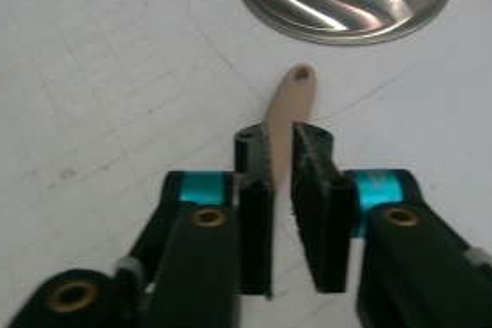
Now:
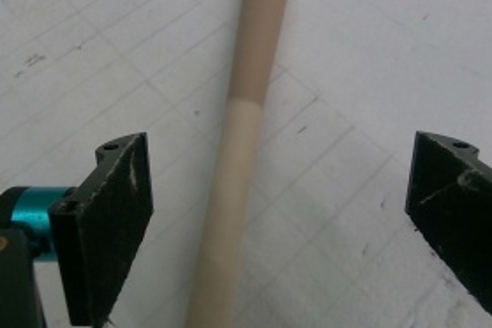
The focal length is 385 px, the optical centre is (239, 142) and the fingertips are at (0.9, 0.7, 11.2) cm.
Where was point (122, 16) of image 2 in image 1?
[148, 141]
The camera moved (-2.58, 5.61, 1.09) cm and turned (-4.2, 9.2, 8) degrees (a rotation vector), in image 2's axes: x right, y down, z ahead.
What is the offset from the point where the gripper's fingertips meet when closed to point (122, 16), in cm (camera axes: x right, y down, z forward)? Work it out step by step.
Match in image 1: (148, 141)
Lens distortion: small
Corrected for the turn = (148, 141) rotated by (4.2, -9.2, -8) degrees = (78, 130)
Disparity in y = 130 - 16 = 114 px
Pixels from centre = 130 - 142 = -12 px
Depth = (focal length * move down - pixels from centre * move ahead) / disparity = (385 * 5.61 - (-12) * 1.09) / 114 = (2159.85 - (-13.08)) / 114 = 2172.93 / 114 = 19.1 cm
Right of the camera = (x - centre x) * depth / focal length = (122 - 239) * 19.1 / 385 = -5.8 cm
Down from the camera = (y - centre y) * depth / focal length = (16 - 142) * 19.1 / 385 = -6.3 cm
Offset = (right, down, depth) - fingertips = (-5.8, -6.3, 19.1) - (0.9, 0.7, 11.2) = (-6.7, -7.0, 7.9) cm
If I closed now, would that point be between the fingertips? no
